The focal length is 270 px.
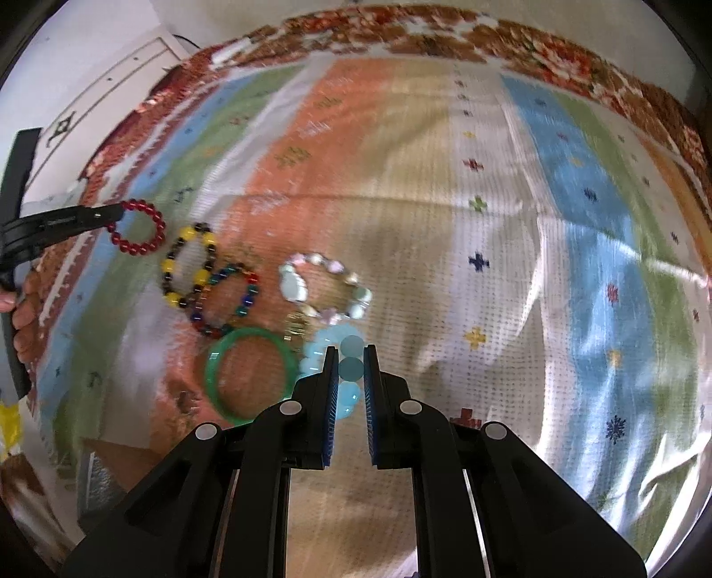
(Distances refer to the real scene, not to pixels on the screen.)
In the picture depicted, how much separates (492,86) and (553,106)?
0.379 feet

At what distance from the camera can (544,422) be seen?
5.12 inches

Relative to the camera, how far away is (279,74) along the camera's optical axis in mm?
412

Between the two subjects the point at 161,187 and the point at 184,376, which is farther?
the point at 161,187

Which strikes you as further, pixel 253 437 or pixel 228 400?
pixel 228 400

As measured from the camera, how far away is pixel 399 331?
17.5cm

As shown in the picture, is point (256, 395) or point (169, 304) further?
point (169, 304)

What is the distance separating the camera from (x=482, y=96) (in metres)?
0.29

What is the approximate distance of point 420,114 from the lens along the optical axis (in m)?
0.28

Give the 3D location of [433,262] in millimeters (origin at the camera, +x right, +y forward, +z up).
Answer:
(57, 191, 21)

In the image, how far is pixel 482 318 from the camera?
0.556ft

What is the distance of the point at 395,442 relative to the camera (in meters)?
0.07

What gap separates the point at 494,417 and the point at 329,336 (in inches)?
4.68

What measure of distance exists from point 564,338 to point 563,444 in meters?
0.08

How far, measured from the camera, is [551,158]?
22.6 cm

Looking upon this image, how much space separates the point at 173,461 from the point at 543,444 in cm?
19.1

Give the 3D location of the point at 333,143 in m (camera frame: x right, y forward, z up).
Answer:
(-0.024, 0.272, 0.164)
